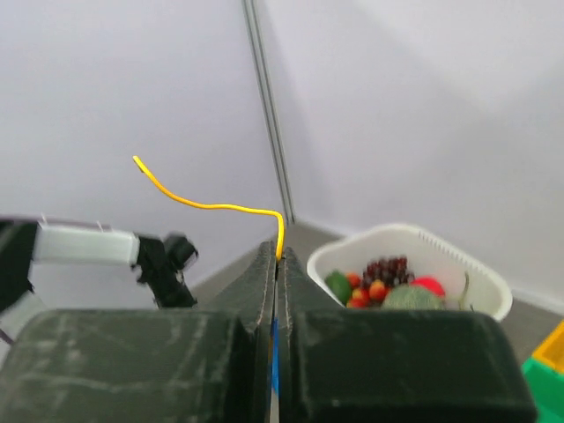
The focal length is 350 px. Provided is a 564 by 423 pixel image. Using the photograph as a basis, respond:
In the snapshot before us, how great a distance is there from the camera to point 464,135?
0.712 meters

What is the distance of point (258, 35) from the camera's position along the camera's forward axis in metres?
1.001

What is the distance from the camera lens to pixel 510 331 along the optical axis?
676 millimetres

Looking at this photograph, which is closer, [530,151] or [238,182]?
[530,151]

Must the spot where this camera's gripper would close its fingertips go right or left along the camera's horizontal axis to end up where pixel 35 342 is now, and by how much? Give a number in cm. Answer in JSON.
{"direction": "left", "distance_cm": 2.1}

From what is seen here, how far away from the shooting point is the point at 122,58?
2.598 feet

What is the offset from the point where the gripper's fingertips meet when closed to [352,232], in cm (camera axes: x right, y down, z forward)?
(21.7, 4.8, 93.1)

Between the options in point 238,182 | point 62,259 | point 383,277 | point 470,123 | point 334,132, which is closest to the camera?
point 62,259

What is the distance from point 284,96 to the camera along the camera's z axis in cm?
104.1

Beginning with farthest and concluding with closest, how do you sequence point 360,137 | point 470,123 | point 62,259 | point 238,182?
point 238,182, point 360,137, point 470,123, point 62,259

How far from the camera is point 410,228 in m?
0.790

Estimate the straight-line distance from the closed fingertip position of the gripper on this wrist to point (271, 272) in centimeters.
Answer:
4.1

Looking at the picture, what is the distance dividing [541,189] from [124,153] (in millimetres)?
908

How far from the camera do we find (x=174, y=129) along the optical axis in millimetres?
913

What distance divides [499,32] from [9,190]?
988 mm

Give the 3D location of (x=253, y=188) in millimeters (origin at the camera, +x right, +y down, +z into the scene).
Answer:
(-99, -76, 1137)

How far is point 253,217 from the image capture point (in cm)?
116.4

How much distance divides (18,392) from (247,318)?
0.045 meters

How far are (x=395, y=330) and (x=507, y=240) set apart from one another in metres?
0.852

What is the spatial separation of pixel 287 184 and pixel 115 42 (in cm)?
65.6

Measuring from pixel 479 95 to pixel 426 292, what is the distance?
15.35 inches

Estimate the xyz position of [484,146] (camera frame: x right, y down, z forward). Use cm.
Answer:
(40.6, -13.0, 69.3)

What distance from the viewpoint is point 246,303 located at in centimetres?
8.4

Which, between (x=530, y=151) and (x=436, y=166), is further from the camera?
(x=436, y=166)

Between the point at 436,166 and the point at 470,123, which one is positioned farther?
the point at 436,166

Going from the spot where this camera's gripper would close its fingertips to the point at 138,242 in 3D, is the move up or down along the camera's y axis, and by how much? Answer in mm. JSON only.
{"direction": "down", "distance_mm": 39}

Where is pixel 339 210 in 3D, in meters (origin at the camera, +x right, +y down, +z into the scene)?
(0.176, -0.003, 1.081)
